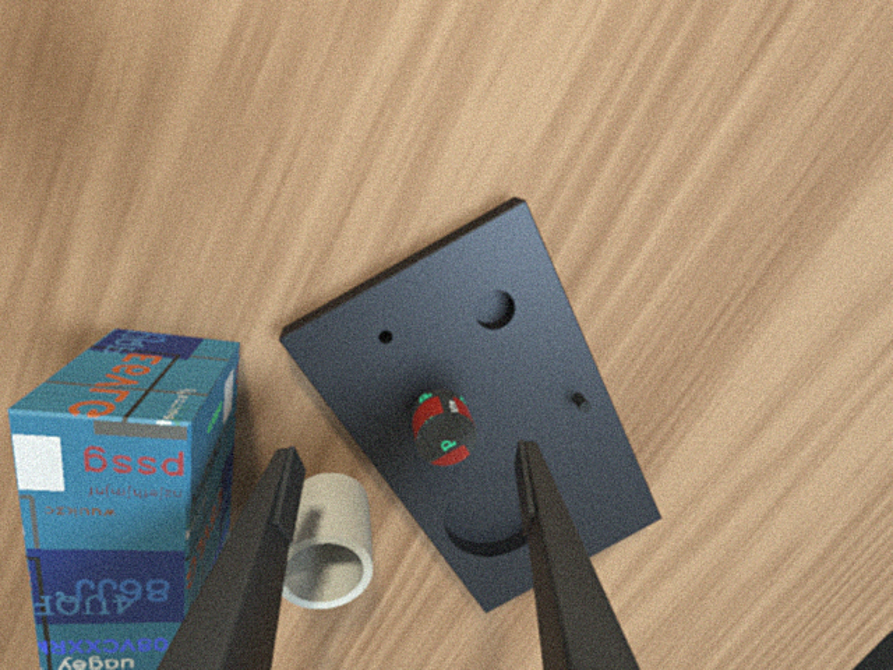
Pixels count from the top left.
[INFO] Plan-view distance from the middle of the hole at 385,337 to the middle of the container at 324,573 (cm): 8
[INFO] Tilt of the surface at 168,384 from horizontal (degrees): 90
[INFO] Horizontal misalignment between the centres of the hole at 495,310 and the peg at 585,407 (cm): 5
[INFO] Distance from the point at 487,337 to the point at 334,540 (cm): 9
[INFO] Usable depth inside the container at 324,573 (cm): 3
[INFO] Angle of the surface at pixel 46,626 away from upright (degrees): 90
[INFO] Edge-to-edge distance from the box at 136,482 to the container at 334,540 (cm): 2
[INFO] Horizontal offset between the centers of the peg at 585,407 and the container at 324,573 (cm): 11
